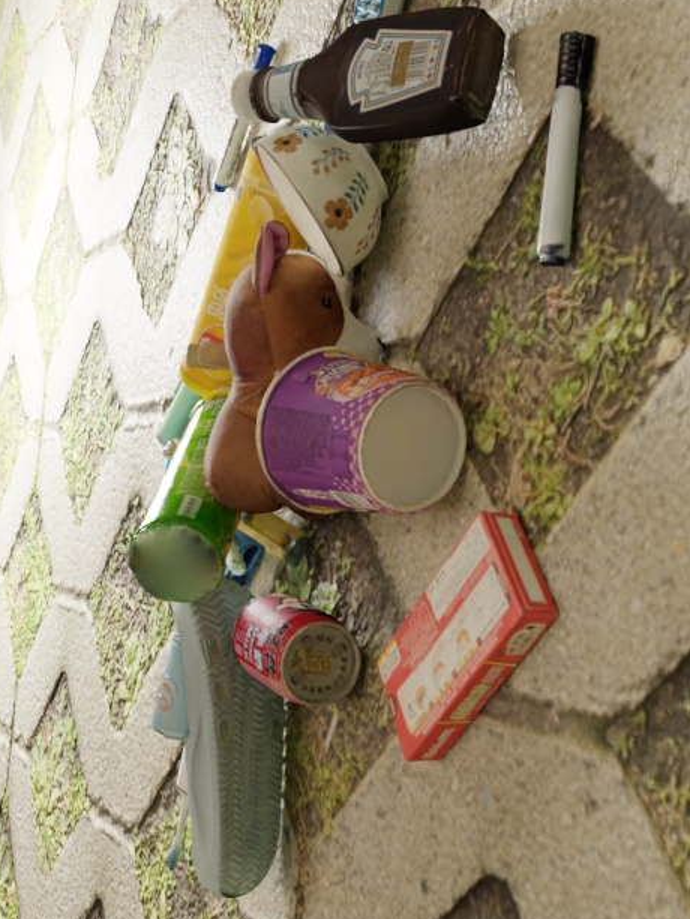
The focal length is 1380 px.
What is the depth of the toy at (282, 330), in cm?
97.0
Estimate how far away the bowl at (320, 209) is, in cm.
97.9
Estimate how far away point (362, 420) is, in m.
0.818
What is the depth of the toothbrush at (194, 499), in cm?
116.9
